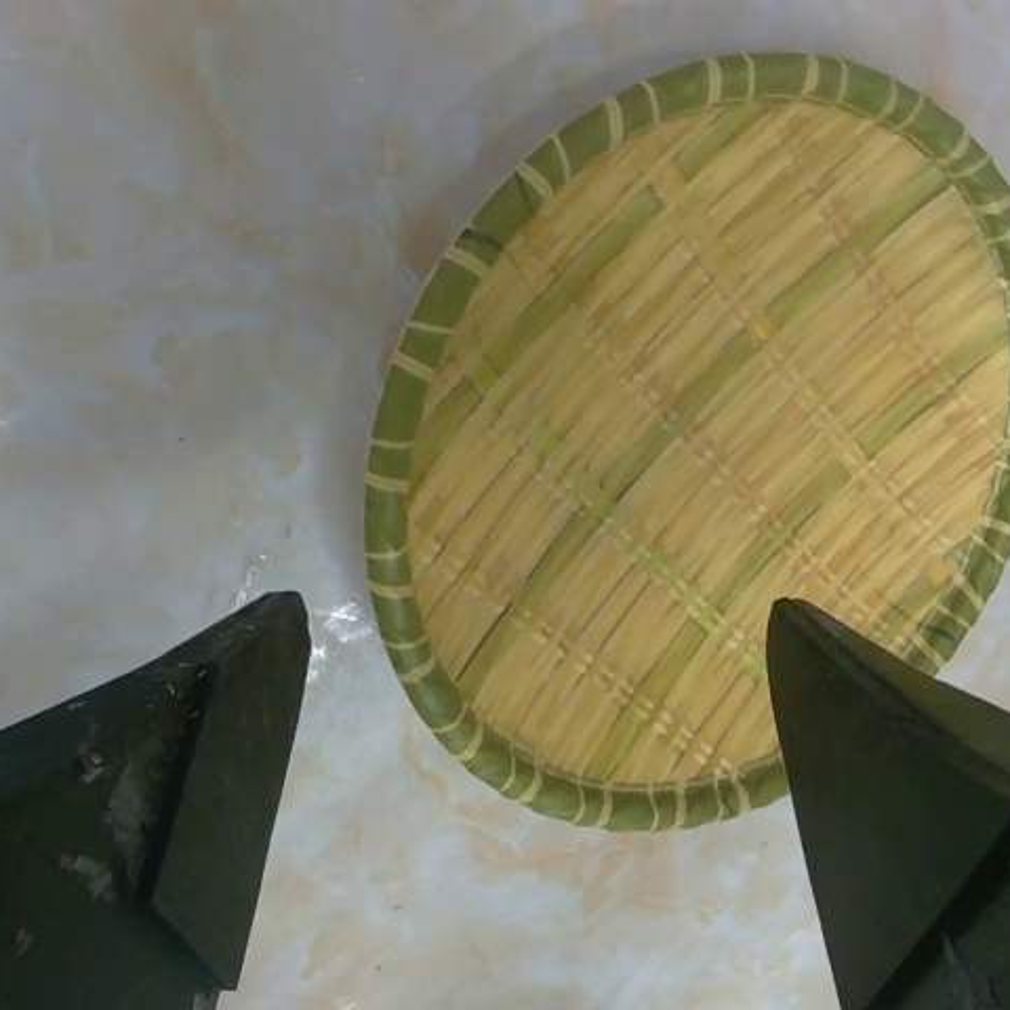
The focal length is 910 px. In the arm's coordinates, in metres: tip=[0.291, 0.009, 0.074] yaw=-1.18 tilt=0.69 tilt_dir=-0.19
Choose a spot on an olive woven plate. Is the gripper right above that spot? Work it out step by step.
Olive woven plate: at (710, 421)
Where the gripper would land: (447, 545)
Error right in the image ≈ 0.066 m
Error up in the image ≈ 0.018 m
Image right, in the arm's axes = (cos(yaw), sin(yaw)) = (cos(-1.18), sin(-1.18)) = (0.381, -0.925)
Image up, in the arm's axes = (-sin(yaw), cos(yaw)) = (0.925, 0.381)
Move = error right × image right + error up × image up = 0.066 × (0.381, -0.925) + 0.018 × (0.925, 0.381) = (0.042, -0.054) m
New position = tip + move = (0.291, 0.009) + (0.042, -0.054) = (0.333, -0.045) m
Distance to move = √(0.042² + (-0.054)²) = 0.068 m
Lined up (within 0.02 m)? 0.068 ≥ 0.02, so no
